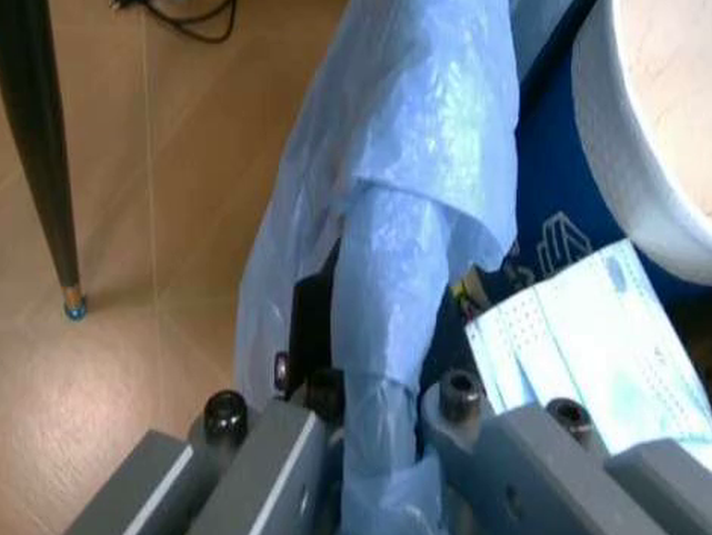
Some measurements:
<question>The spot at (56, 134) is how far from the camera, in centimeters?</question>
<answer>42.3 cm</answer>
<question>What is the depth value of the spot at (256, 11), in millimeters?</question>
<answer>924 mm</answer>
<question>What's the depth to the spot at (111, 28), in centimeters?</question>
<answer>82.9 cm</answer>
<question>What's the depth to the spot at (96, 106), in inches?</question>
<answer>31.1 in</answer>
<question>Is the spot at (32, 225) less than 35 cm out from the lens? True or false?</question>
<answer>False</answer>
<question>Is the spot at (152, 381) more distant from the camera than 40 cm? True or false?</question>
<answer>True</answer>
